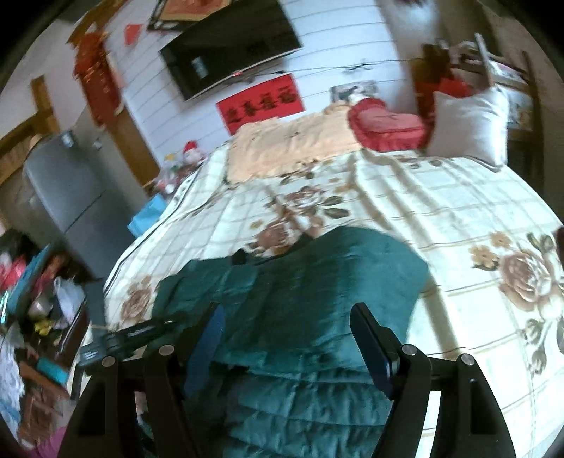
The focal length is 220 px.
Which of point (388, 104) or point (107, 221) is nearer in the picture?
point (388, 104)

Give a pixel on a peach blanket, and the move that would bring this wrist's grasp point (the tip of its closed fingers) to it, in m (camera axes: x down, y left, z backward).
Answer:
[288,148], offset (-0.495, -0.020, -0.773)

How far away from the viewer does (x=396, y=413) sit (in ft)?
0.142

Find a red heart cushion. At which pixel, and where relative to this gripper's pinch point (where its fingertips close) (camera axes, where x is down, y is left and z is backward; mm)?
(384, 123), offset (-570, -423, -604)

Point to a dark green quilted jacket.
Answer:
[317, 303]

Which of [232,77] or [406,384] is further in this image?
[232,77]

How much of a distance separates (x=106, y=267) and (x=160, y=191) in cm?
83.0

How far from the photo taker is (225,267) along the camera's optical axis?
0.419 m

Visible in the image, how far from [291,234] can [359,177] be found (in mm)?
260

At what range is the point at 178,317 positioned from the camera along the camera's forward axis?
0.940ft

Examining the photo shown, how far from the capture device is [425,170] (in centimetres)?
47.7

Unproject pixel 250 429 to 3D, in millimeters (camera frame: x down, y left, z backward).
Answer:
(205, 38, -184)

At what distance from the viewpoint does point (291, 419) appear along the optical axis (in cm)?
18.6

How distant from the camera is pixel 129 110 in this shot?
105.1cm

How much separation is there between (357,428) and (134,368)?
211 millimetres

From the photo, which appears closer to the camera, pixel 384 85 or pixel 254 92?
pixel 384 85

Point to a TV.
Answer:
(229, 53)

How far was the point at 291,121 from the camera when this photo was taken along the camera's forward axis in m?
1.009

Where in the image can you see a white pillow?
(469, 123)

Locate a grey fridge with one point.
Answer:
(66, 190)

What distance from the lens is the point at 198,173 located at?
1.071m

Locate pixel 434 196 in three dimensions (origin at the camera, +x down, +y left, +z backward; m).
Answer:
(-0.120, -0.335, -0.391)

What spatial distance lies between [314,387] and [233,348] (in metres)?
0.109
